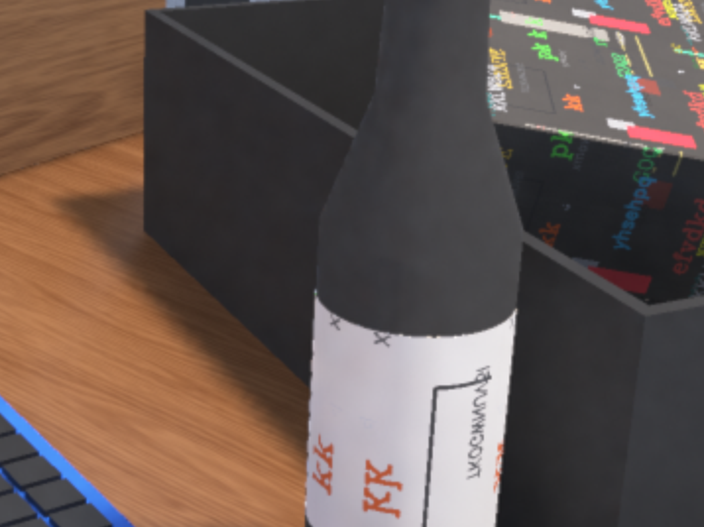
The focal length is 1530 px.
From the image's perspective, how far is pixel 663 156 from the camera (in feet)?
1.871

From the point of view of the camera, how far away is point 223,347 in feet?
2.257

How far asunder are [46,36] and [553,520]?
0.492 meters

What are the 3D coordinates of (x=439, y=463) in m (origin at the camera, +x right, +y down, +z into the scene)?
(0.025, 0.058, 0.452)

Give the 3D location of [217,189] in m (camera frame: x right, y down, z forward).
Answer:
(-0.063, -0.034, 0.715)

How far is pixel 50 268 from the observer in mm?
760

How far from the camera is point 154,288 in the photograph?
0.744 meters

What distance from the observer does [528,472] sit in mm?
513

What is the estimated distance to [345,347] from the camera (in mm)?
446

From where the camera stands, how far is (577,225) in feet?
1.925

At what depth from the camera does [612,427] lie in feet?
1.535

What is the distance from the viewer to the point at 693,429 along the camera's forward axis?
18.62 inches

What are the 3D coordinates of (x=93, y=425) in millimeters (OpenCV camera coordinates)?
(-104, 65, 614)

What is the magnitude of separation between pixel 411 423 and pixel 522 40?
8.99 inches
